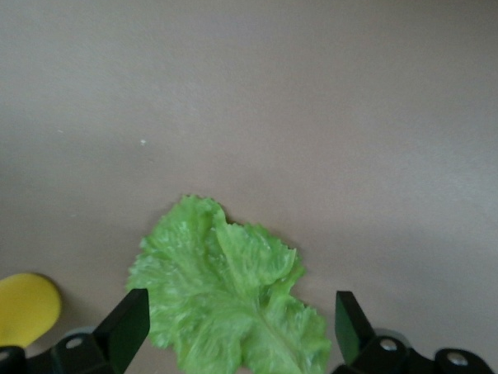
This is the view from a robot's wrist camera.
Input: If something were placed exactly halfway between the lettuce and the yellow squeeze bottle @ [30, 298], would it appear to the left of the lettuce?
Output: Yes
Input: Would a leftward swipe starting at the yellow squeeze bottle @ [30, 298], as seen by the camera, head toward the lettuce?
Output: No
